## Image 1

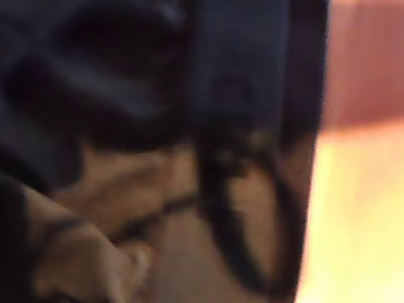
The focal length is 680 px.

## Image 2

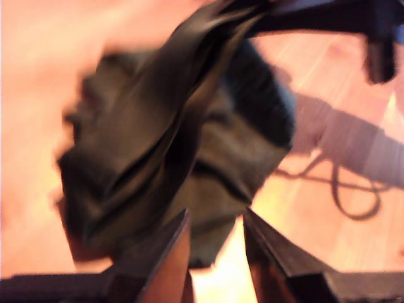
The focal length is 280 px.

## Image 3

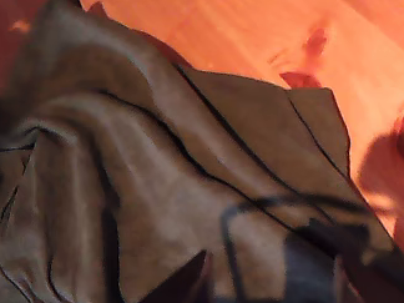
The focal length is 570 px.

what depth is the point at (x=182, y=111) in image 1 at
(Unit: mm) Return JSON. {"result_mm": 218}
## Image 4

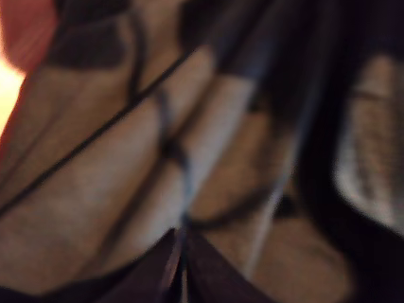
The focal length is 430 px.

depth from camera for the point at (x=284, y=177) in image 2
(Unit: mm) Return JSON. {"result_mm": 245}
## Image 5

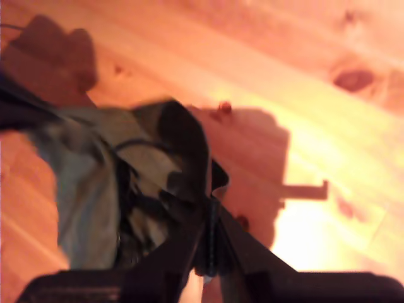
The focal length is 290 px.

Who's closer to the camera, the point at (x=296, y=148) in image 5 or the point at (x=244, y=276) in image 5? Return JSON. {"result": "point at (x=244, y=276) in image 5"}
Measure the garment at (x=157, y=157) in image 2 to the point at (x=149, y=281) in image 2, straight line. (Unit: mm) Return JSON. {"result_mm": 124}
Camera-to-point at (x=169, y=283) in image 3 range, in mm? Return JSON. {"result_mm": 113}
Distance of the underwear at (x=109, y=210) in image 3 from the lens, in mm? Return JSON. {"result_mm": 287}
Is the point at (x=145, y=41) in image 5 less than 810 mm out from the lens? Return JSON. {"result": true}
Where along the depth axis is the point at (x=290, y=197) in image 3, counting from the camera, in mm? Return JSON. {"result_mm": 246}
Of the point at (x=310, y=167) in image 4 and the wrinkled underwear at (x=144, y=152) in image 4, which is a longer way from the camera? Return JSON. {"result": "point at (x=310, y=167) in image 4"}
